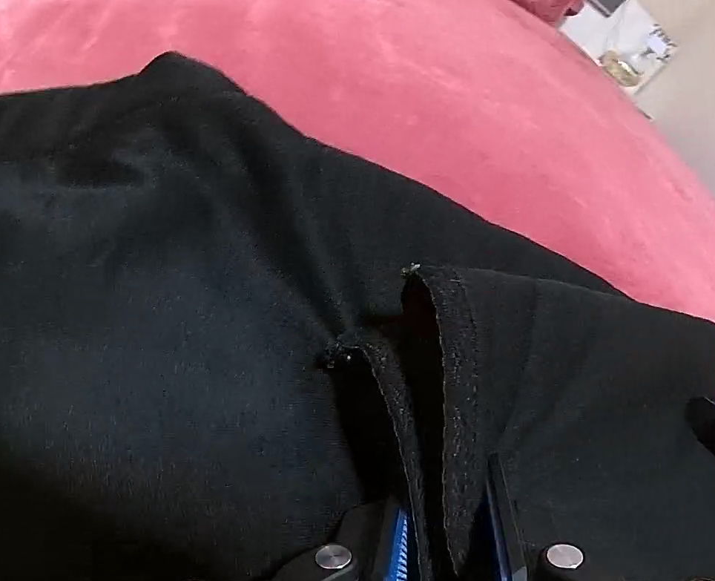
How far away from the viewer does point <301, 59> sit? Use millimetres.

231 millimetres

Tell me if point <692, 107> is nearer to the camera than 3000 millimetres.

Yes

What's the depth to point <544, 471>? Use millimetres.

128 millimetres

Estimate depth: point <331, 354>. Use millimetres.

123 millimetres

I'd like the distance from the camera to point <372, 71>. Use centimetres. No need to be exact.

26 centimetres

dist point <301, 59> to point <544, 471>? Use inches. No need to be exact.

9 inches

